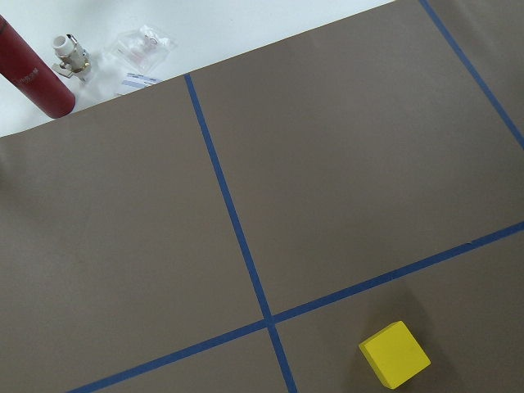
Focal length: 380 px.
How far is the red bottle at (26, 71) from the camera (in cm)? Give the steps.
Physical size ≈ 6.0 cm
Opposite edges: (13, 84), (40, 59)
Size in the image = √((40 − 13)² + (84 − 59)²) = 37 px
Depth = focal length × physical size / size in the image = 380 × 6.0 / 37 = 61.6 cm
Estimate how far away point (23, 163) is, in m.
0.584
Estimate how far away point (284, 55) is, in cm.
60.5
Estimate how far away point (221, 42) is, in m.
0.726
